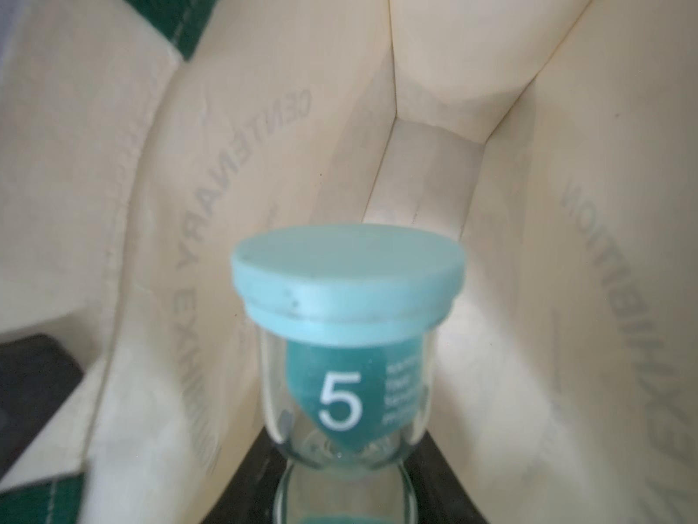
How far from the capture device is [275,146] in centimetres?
12.4

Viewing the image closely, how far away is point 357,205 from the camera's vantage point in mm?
240

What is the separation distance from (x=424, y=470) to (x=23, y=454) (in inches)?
3.84

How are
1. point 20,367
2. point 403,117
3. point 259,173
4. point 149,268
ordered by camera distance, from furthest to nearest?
1. point 403,117
2. point 259,173
3. point 149,268
4. point 20,367

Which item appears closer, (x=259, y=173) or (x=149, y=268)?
(x=149, y=268)

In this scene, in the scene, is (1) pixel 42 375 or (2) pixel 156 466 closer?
(1) pixel 42 375

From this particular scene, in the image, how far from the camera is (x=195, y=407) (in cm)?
11.9

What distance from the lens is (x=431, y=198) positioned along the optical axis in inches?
9.93

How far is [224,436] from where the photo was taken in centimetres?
14.5

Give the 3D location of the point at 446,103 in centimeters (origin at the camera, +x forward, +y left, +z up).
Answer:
(20.2, -6.7, 10.2)

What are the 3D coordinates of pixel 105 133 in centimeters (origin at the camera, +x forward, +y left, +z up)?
(6.9, 5.7, 2.8)

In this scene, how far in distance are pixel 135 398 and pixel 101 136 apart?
0.074 meters

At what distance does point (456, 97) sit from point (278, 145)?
12.9 cm

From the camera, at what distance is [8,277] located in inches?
2.49

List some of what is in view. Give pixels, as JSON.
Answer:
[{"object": "teal hourglass", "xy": [348, 290]}]

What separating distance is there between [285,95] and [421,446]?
0.404 feet

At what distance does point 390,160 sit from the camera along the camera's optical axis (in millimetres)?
262

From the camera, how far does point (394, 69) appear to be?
7.51 inches
